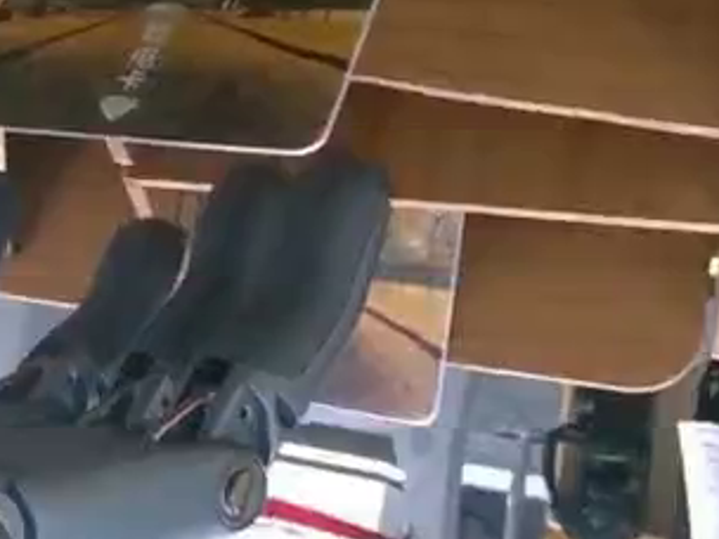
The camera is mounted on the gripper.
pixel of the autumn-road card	column 178, row 36
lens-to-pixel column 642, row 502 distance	84.8 inches
